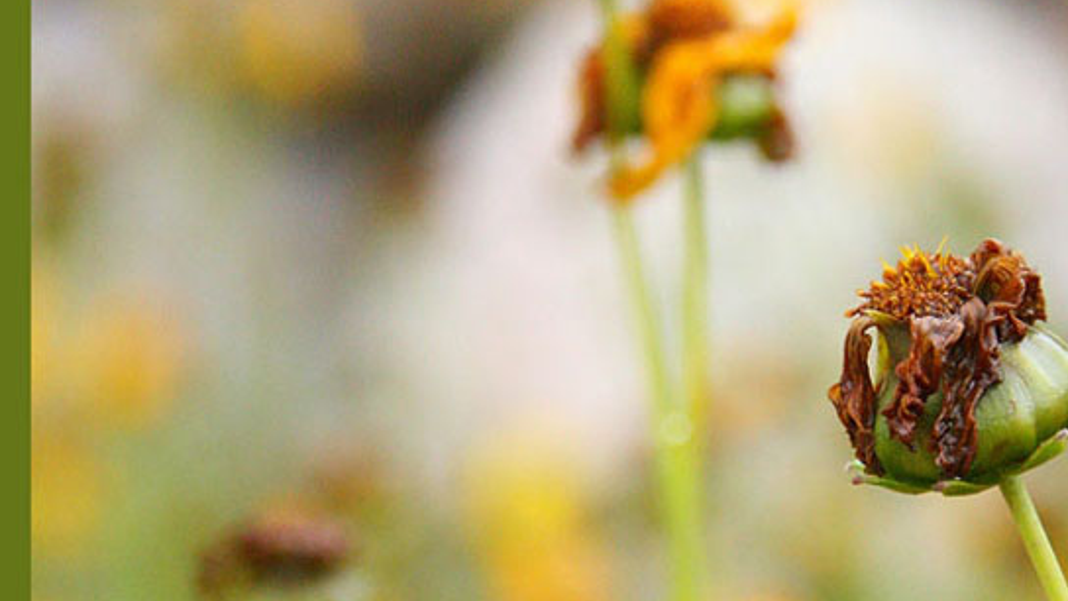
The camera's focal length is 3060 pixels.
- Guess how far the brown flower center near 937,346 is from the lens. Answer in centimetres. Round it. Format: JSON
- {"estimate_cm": 16}
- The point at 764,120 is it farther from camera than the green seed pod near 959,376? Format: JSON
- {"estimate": true}
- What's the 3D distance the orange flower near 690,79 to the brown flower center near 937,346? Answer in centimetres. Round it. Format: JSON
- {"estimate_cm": 6}
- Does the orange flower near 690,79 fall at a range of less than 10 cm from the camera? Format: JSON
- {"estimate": false}
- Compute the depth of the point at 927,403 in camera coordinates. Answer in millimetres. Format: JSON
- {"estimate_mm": 160}
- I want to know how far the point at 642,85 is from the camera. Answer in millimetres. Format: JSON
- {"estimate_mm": 225}
